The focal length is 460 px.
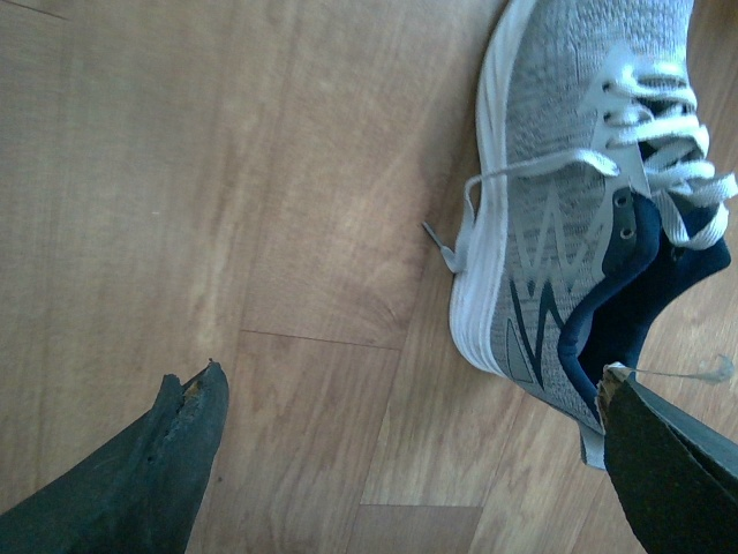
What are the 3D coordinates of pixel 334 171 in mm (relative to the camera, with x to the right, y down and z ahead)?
(-21, -69, 281)

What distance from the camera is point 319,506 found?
1.166ft

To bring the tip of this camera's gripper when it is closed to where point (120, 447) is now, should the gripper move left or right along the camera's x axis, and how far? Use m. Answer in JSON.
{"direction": "left", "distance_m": 0.048}

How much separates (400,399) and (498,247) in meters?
0.140

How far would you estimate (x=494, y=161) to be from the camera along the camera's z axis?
275mm

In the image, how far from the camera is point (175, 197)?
0.265 m

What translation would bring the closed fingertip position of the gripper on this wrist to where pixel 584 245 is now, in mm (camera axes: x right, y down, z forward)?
(94, -40, 116)

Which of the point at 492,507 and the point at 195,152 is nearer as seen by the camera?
the point at 195,152

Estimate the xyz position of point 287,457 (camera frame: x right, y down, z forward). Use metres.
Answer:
(-0.059, 0.127, 0.335)

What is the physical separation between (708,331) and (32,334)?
512 millimetres

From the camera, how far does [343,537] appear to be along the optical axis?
371 mm

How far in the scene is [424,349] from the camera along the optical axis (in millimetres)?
338

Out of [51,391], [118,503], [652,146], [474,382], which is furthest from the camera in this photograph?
[474,382]

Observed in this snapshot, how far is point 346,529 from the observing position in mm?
369

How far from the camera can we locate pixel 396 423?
35.1 cm

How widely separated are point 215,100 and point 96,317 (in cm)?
14.6

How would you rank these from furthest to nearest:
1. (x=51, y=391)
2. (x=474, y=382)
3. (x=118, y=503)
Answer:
1. (x=474, y=382)
2. (x=51, y=391)
3. (x=118, y=503)

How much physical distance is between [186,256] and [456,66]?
7.92 inches

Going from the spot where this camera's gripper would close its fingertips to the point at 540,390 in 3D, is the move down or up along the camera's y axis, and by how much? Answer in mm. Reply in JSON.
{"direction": "down", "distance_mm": 37}

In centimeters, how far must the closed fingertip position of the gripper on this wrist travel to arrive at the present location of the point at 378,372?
23.5

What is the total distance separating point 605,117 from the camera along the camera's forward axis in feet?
0.714

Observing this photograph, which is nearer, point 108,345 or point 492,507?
point 108,345

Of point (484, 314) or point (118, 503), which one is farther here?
point (484, 314)

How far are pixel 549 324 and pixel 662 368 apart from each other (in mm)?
238

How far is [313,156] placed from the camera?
276 mm

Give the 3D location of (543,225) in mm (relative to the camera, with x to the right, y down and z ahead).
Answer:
(92, -31, 242)

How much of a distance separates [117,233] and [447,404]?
0.258m
